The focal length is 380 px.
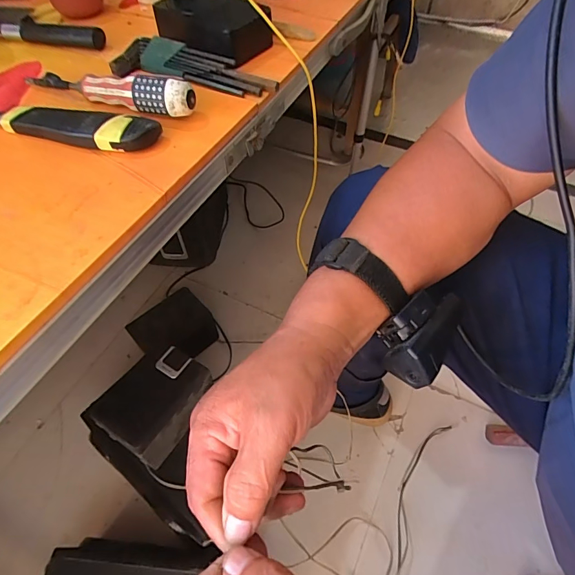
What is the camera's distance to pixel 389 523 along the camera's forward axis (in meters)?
0.623

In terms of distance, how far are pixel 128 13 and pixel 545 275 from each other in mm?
576

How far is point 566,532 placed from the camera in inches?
10.90

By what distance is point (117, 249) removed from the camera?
0.274 m

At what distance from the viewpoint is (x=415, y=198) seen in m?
0.272

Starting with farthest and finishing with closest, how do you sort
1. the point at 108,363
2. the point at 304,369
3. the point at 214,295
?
1. the point at 214,295
2. the point at 108,363
3. the point at 304,369

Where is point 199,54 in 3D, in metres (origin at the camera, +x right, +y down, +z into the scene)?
(-0.090, -0.239, 0.393)

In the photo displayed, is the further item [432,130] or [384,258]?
[432,130]

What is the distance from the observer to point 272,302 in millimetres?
886

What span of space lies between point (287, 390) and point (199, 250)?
769 mm

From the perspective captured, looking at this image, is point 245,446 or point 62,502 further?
point 62,502

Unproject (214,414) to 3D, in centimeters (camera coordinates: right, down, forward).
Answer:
(-4.2, 7.2, 21.7)

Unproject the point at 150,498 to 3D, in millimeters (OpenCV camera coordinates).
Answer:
(-200, 308, 559)

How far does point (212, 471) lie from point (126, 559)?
42.7cm

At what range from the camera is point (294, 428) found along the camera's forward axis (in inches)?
7.89

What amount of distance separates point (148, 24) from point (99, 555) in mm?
679

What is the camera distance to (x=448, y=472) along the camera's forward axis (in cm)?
66.6

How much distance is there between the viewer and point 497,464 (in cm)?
66.8

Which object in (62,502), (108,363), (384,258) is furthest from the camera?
(108,363)

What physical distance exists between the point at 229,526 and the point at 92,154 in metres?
0.303

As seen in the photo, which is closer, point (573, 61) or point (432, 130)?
point (573, 61)

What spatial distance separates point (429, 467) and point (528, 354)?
1.366 feet

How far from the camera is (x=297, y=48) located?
0.439m
